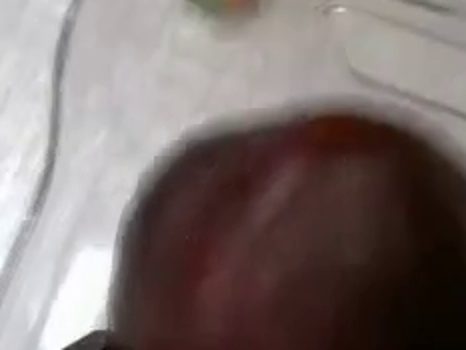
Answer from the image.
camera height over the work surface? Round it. 22 centimetres
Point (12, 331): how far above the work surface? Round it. 0 centimetres
